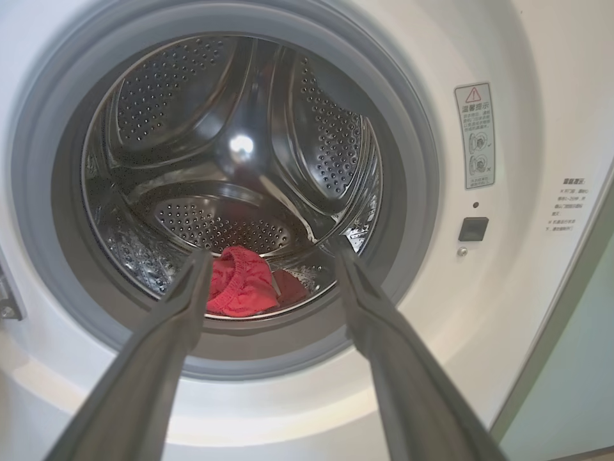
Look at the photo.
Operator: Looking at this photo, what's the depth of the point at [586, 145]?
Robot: From where the picture was taken, the point at [586, 145] is about 23.4 cm away.
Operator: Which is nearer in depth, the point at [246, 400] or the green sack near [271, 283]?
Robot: I can't see the green sack here.
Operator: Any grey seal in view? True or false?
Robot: true
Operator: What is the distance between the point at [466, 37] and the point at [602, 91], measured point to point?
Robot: A string stretched from the point at [466, 37] to the point at [602, 91] would measure 10.6 cm.
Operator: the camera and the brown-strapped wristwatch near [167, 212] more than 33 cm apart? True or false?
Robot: This photo doesn't show any brown-strapped wristwatch.
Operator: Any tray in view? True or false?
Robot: false
